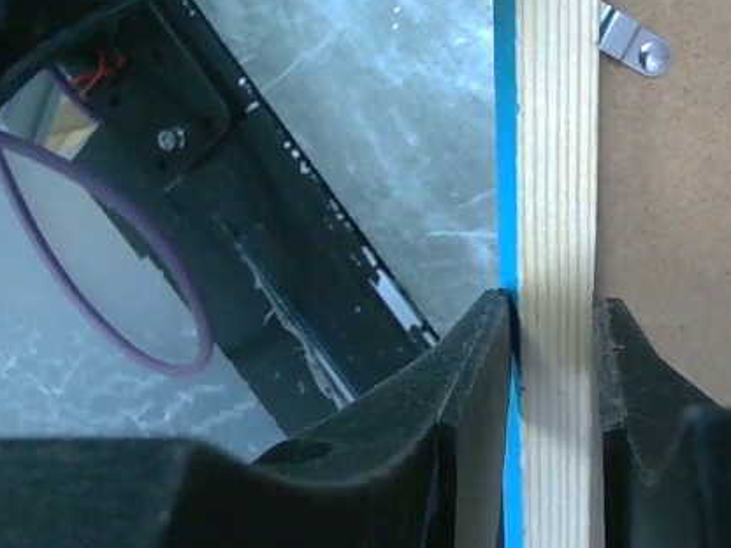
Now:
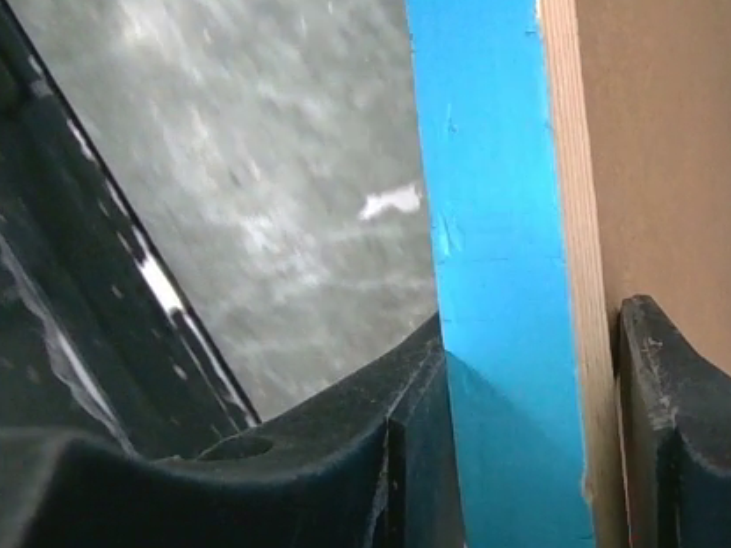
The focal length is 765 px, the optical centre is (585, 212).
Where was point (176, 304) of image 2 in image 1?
[414, 322]
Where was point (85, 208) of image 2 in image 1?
[315, 227]
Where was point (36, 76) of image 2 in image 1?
[245, 94]
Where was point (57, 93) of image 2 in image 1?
[267, 109]
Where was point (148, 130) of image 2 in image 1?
[357, 141]
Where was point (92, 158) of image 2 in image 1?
[311, 176]
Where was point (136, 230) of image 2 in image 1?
[364, 248]
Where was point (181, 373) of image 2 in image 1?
hidden
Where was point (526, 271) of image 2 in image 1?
moved
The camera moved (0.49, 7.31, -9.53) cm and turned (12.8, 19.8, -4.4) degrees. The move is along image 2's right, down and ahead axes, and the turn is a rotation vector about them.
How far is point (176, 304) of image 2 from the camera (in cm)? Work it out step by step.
Same point in image 1: (414, 322)
Lens distortion: small
With the camera's turn undone = (414, 322) rotated by (-12.8, -19.8, 4.4) degrees = (57, 513)
Shift in y = 513 - 304 = 209 px
Pixels from centre = 513 - 212 = 301 px
Depth = (focal length × move down - pixels from centre × move ahead) / shift = (765 × 7.31 - 301 × (-9.53)) / 209 = (5592.15 - (-2868.53)) / 209 = 8460.68 / 209 = 40.5 cm
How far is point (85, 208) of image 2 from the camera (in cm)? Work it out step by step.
Same point in image 1: (315, 227)
Lens distortion: small
With the camera's turn undone = (315, 227) rotated by (-12.8, -19.8, 4.4) degrees = (-64, 388)
Shift in y = 388 - 208 = 180 px
Pixels from centre = 388 - 212 = 176 px
Depth = (focal length × move down - pixels from centre × move ahead) / shift = (765 × 7.31 - 176 × (-9.53)) / 180 = (5592.15 - (-1677.28)) / 180 = 7269.43 / 180 = 40.4 cm
